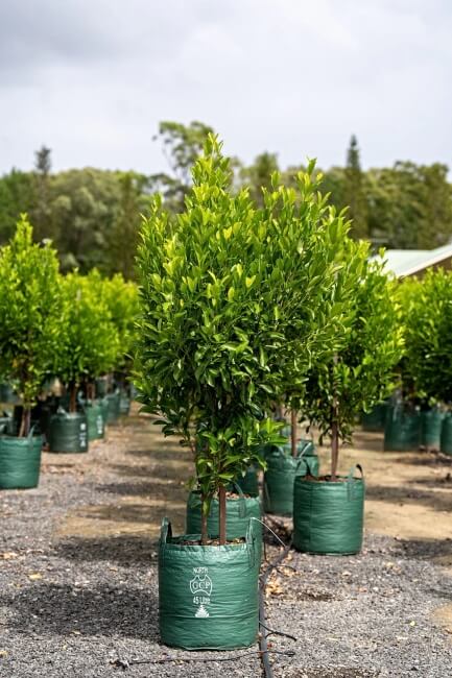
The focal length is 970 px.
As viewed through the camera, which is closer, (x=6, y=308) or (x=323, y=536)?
(x=323, y=536)

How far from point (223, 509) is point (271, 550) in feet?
10.5

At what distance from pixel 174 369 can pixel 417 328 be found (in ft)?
38.6

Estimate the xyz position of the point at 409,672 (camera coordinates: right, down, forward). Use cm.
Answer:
(122, 221, 645)

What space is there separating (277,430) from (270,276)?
114cm

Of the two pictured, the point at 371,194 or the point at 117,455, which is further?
the point at 371,194

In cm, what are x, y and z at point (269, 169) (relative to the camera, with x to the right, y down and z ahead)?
(302, -1168, 6706)

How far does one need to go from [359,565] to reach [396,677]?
11.0ft

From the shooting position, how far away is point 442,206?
67.6 meters

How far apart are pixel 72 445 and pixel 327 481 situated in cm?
792

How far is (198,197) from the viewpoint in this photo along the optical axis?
7020mm

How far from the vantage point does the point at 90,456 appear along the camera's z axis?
57.0 ft

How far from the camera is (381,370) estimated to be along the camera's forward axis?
10.4 m

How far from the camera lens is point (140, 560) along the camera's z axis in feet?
31.1

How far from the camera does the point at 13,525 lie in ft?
36.0

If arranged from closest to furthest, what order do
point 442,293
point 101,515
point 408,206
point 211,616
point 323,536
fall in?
point 211,616, point 323,536, point 101,515, point 442,293, point 408,206

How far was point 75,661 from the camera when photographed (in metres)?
6.37

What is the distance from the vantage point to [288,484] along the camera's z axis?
12312 mm

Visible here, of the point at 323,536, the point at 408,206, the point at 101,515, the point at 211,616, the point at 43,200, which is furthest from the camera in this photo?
the point at 408,206

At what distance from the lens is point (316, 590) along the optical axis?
8625 mm

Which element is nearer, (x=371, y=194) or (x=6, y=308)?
(x=6, y=308)

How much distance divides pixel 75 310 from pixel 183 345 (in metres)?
11.5

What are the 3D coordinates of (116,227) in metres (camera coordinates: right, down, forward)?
(-6.48, -6.57, 57.56)
